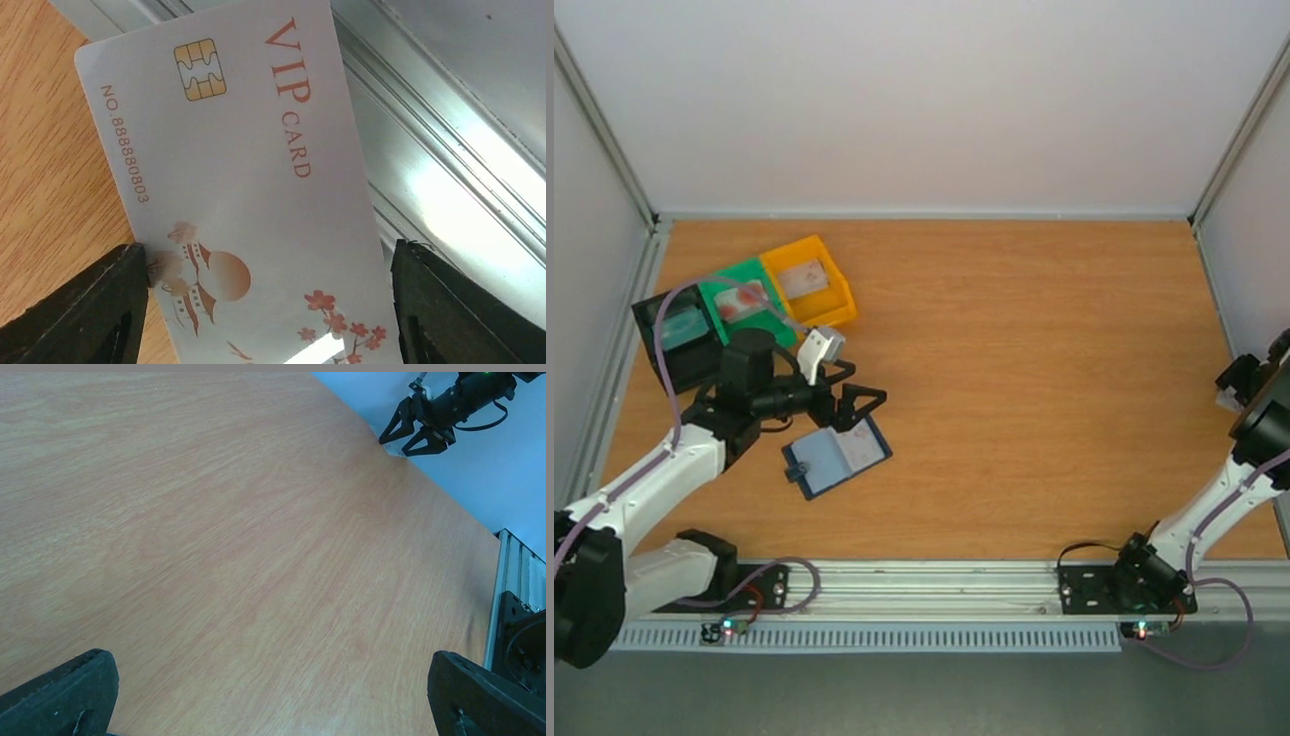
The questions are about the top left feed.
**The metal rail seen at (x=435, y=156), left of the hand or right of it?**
right

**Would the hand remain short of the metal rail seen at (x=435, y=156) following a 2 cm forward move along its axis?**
yes

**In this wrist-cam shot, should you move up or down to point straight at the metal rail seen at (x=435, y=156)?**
up

